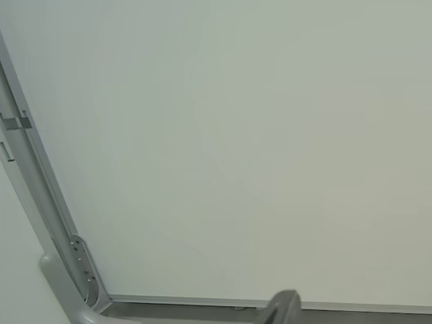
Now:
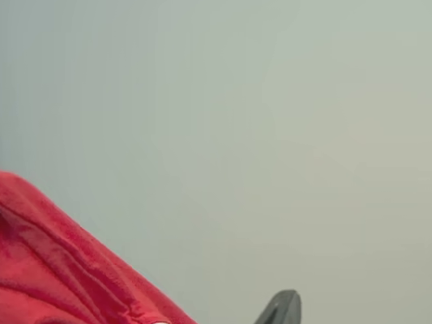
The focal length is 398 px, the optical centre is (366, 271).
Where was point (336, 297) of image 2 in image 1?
[368, 245]
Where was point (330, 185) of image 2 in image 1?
[366, 132]
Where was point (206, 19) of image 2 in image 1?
out of view
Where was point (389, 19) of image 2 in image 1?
out of view
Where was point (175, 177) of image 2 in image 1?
[215, 124]
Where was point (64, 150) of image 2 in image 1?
[109, 96]
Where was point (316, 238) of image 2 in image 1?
[351, 186]
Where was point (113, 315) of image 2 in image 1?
moved
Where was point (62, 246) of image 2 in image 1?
moved
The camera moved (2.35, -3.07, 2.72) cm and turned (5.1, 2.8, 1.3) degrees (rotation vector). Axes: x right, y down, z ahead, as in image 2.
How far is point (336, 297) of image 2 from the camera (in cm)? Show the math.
Same point in image 1: (368, 245)
Lens distortion: small
Without the rotation = (368, 245) rotated by (-5.1, -2.8, -1.3) degrees = (348, 281)
Disparity in y = 281 - 297 = -16 px
Pixels from centre = 281 - 271 = 10 px
Depth = (focal length · move down - pixels from centre · move ahead) / disparity = (398 · (-3.07) - 10 · 2.72) / (-16) = (-1221.86 - 27.2) / (-16) = -1249.06 / (-16) = 78.1 cm
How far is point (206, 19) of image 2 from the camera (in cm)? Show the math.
Same point in image 1: out of view, so can't triangulate
Depth by eye ≈ 58.8 cm
